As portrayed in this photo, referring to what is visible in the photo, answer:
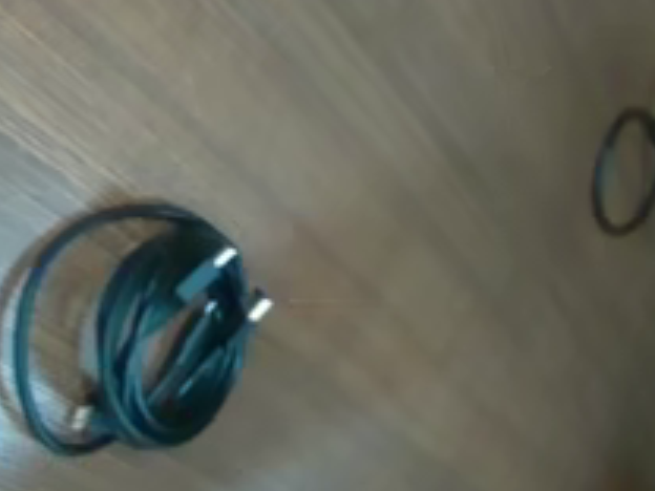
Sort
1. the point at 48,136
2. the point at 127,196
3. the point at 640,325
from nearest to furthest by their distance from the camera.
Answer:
the point at 48,136 < the point at 127,196 < the point at 640,325

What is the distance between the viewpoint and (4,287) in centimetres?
39.8

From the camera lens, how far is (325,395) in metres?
0.588

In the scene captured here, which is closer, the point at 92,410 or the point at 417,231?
the point at 92,410

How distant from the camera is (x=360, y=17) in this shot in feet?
1.795

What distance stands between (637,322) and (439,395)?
289 mm

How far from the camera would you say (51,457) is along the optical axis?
0.436 meters

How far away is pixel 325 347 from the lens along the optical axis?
1.901ft

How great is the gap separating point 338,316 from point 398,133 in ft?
0.352

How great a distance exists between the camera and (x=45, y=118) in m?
0.399

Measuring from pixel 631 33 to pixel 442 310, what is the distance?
270mm

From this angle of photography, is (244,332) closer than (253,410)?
Yes

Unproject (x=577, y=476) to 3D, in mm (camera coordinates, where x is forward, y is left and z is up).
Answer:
(880, -192, -185)

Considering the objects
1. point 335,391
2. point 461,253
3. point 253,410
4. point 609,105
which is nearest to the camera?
point 253,410

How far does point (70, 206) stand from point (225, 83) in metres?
0.102

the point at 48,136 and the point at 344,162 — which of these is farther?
the point at 344,162

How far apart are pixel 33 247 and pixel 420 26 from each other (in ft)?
0.910

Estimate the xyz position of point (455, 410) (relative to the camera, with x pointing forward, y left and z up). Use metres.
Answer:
(0.706, -0.079, -0.108)

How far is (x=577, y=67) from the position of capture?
74.2 cm

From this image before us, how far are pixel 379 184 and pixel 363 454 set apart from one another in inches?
6.49

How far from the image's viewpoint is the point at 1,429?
0.411 metres

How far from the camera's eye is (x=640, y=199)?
86.1 cm

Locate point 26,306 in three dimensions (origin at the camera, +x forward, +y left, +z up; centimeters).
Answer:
(40.8, 12.4, -2.6)
